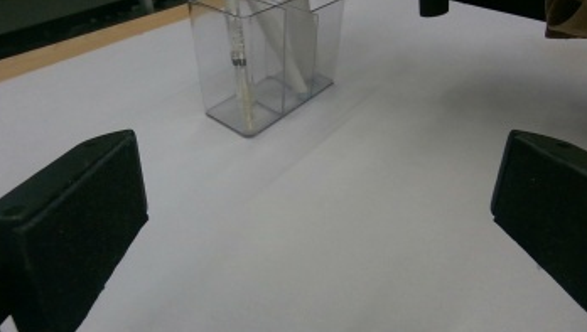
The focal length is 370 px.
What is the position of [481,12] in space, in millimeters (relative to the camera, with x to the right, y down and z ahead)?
(277, -226, 533)

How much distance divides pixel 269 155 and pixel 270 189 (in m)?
0.037

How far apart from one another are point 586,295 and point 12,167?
0.338 meters

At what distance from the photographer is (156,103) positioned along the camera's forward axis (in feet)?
1.121

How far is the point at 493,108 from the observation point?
13.63 inches

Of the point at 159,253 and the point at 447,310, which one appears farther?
the point at 159,253

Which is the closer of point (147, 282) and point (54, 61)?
point (147, 282)

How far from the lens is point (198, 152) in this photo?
0.292 m

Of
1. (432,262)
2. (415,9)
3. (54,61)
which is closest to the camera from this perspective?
(432,262)

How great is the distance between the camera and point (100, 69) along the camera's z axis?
1.259 feet

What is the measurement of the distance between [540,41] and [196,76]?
42.8 centimetres

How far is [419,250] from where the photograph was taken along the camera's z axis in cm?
22.7

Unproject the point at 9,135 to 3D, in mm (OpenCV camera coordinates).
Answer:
(-237, -25, 302)

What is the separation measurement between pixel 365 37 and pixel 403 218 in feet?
0.951

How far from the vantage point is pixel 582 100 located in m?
0.361

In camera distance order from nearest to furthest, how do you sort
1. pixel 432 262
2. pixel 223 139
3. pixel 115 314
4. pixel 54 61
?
pixel 115 314 → pixel 432 262 → pixel 223 139 → pixel 54 61

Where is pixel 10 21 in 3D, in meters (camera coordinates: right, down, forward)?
(-1.106, -0.569, 1.409)

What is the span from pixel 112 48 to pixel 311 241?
13.68 inches

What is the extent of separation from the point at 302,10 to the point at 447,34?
0.278m

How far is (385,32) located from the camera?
471mm

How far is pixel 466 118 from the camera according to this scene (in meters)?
0.333

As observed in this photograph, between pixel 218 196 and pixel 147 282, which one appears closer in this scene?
pixel 147 282

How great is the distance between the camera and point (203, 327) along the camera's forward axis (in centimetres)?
18.9
